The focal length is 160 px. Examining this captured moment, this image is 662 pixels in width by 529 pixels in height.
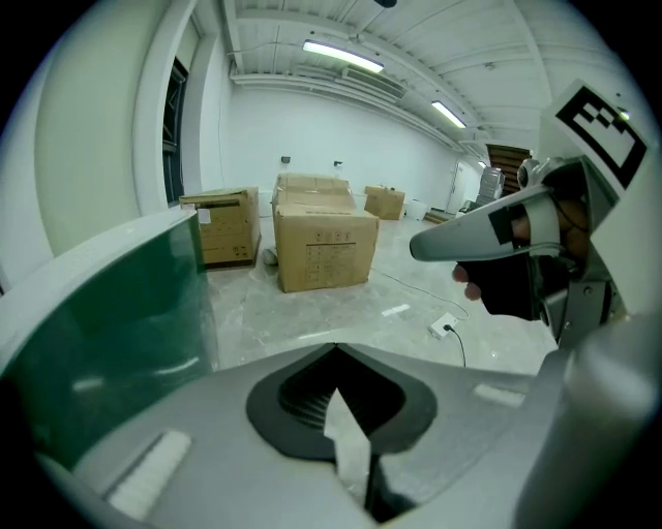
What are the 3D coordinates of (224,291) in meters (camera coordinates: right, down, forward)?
(-0.637, 0.141, 0.807)

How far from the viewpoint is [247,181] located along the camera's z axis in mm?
2443

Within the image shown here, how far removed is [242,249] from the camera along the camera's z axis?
0.980 metres

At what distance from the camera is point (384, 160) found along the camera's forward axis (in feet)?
10.498

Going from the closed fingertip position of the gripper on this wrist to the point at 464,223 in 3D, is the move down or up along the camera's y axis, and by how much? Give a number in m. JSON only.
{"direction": "up", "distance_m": 0.081}

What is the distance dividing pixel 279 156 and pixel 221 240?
8.082ft

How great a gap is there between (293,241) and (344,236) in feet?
0.862

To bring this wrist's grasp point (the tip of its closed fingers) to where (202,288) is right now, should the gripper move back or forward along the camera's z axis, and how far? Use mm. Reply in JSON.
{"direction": "forward", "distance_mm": 314}

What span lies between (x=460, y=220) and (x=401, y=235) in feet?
7.974

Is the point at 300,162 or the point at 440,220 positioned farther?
the point at 440,220

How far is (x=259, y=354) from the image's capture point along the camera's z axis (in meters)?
0.532

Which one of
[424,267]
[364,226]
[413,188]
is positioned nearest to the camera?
[364,226]

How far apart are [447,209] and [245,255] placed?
6.446 m

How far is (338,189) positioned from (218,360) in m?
1.203

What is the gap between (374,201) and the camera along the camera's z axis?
317.5cm

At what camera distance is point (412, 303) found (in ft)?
2.929

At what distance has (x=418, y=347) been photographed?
2.033 feet

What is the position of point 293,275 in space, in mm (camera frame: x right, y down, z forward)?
(-216, 40, 819)

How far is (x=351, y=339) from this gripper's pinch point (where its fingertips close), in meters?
0.603

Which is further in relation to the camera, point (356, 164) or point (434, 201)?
point (434, 201)

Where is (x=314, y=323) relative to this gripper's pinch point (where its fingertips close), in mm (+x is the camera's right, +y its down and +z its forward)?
(-96, 209, 597)

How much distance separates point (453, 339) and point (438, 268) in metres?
0.909

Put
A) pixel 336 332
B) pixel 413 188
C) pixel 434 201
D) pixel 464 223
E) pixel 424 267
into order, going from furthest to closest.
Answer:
pixel 434 201 → pixel 413 188 → pixel 424 267 → pixel 336 332 → pixel 464 223

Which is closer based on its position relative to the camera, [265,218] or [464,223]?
[464,223]

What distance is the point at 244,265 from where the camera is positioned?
1.042 metres

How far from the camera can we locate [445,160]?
3784mm

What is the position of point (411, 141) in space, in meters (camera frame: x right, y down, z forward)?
(1.978, -3.260, 3.125)
